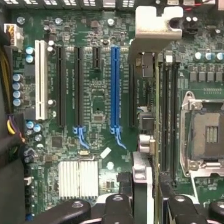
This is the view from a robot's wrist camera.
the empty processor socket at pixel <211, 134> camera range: 28 cm
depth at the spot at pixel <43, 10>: 27 cm
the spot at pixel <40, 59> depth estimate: 26 cm
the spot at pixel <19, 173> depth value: 25 cm
